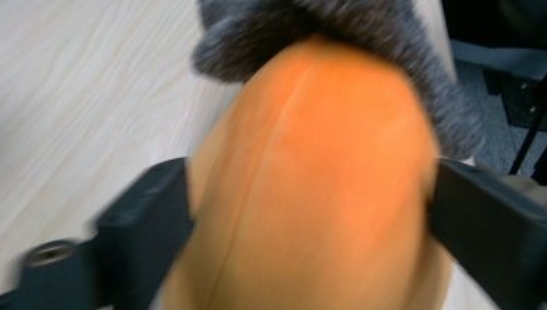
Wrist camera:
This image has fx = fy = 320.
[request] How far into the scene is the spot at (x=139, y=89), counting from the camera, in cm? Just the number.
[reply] 27.5
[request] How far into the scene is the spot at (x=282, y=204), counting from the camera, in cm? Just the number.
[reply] 8.1
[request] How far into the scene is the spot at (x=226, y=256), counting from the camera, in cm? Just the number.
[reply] 8.2
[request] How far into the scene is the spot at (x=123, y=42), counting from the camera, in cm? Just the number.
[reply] 31.8
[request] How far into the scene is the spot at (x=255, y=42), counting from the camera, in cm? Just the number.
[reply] 14.6
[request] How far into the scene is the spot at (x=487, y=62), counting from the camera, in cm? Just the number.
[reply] 130.6
